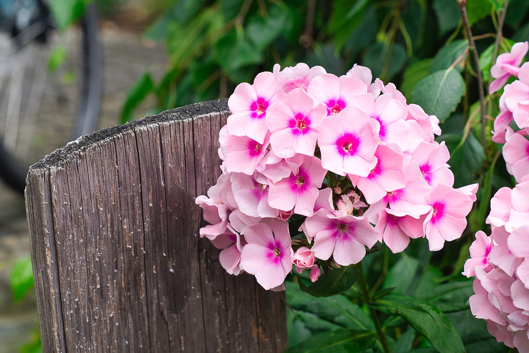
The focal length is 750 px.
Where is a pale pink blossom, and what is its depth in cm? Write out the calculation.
Position in the image: (340, 236)
Endpoints: (305, 227), (373, 245)
Span in the image = sqrt((373 - 305)^2 + (245 - 227)^2) = 70 px
Actual span: about 3.0 cm
Distance = focal length * actual span / span in the image = 750 * 3.0 / 70 = 32.1 cm
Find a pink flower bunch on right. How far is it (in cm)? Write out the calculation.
Position in the image: (327, 175)
Endpoints: (196, 200), (475, 185)
Span in the image = sqrt((475 - 196)^2 + (200 - 185)^2) = 279 px
Actual span: about 12.0 cm
Distance = focal length * actual span / span in the image = 750 * 12.0 / 279 = 32.3 cm
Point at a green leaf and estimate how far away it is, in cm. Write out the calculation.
Position in the image: (329, 308)
Endpoints: (287, 293), (373, 326)
Span in the image = sqrt((373 - 287)^2 + (326 - 293)^2) = 92 px
Actual span: about 5.1 cm
Distance = focal length * actual span / span in the image = 750 * 5.1 / 92 = 41.6 cm
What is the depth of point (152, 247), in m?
0.360
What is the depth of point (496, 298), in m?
0.314
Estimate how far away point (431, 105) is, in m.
0.410
